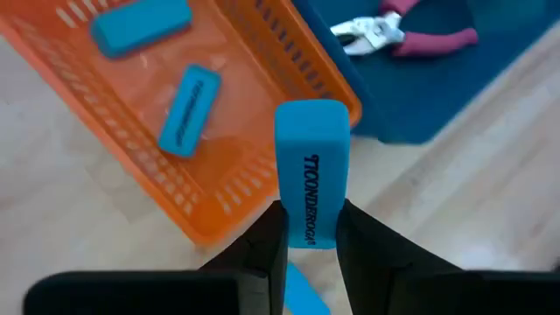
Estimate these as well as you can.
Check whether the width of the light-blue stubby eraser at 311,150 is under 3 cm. yes
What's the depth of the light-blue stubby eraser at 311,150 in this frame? That's 73 mm.
